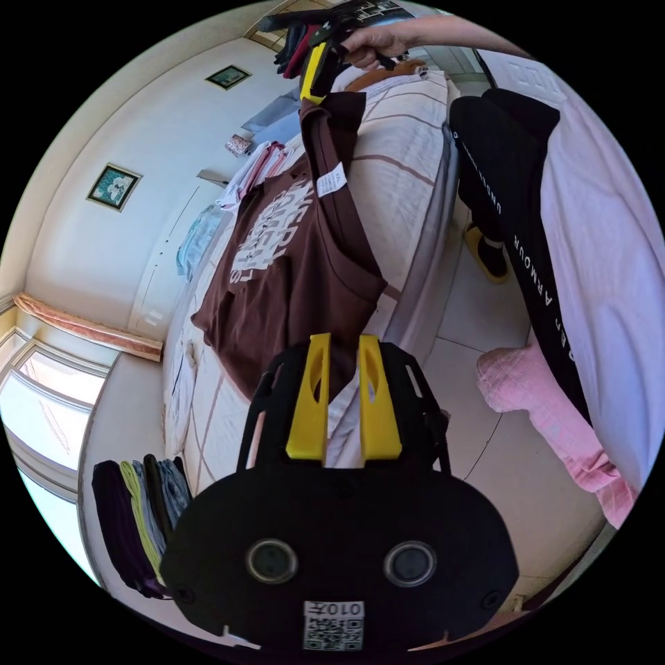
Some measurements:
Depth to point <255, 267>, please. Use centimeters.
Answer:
29.5
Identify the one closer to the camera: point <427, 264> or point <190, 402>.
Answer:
point <427, 264>
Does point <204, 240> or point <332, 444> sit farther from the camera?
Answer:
point <204, 240>
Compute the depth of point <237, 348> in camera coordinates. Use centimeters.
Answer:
25.7
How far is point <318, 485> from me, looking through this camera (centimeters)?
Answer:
4.7
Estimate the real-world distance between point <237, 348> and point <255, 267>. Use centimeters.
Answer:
13.8
